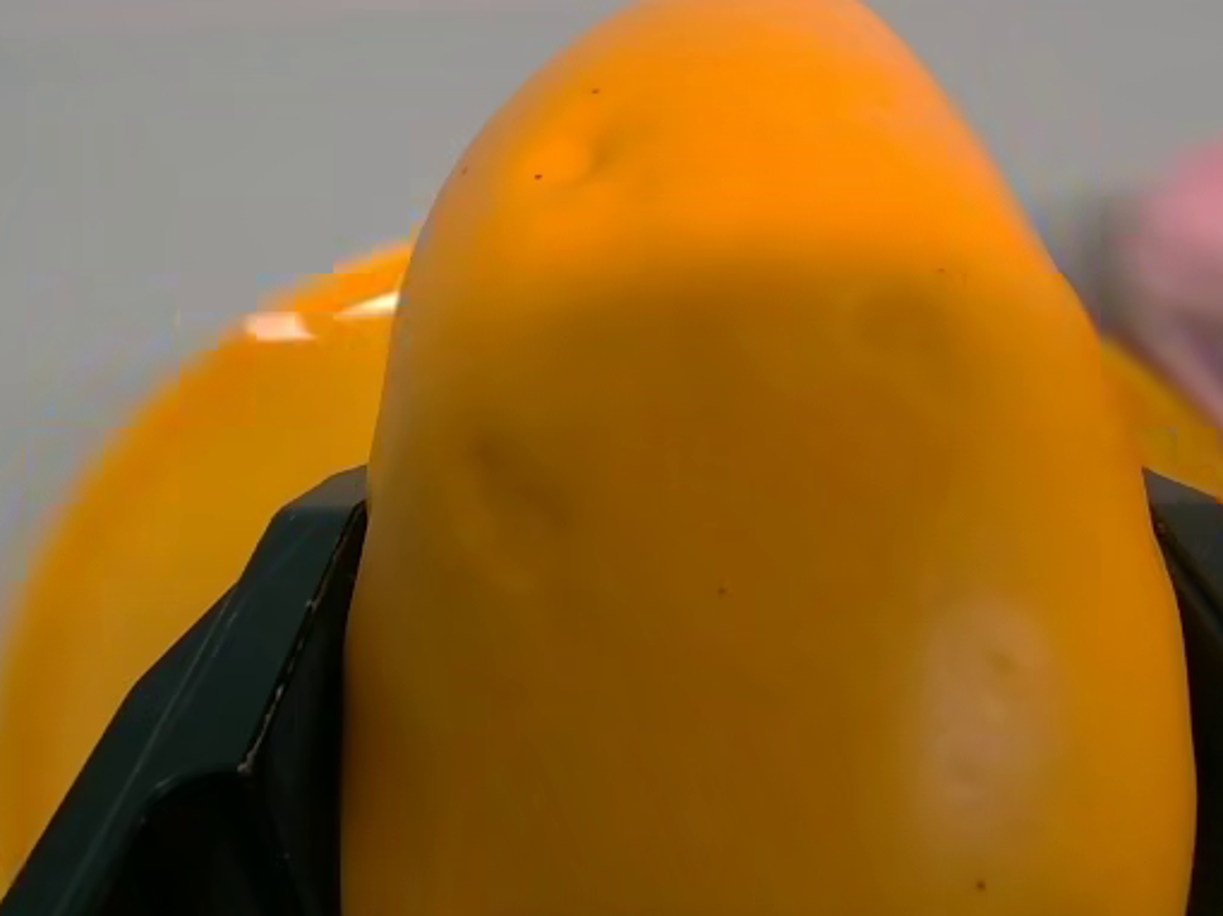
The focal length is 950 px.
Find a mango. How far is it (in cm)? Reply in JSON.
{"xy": [766, 646], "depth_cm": 5.8}
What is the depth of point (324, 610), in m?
0.069
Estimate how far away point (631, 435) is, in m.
0.061
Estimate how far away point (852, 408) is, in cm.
6.1
